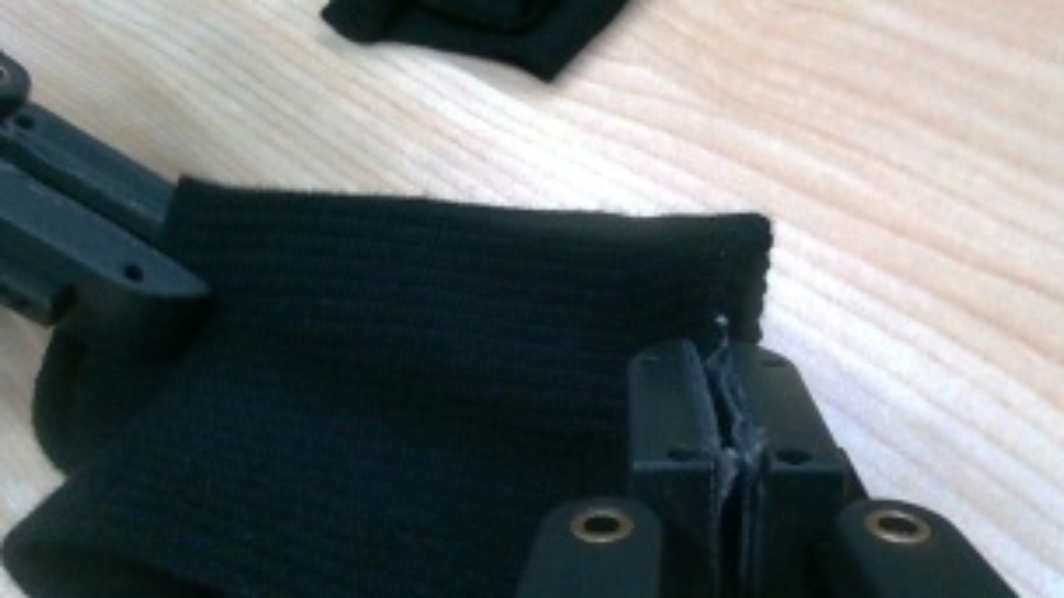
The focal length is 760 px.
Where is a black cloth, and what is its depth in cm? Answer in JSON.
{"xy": [512, 12], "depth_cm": 19.6}
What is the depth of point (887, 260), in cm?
17.0
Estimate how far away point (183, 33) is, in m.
0.228
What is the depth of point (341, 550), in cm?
9.4
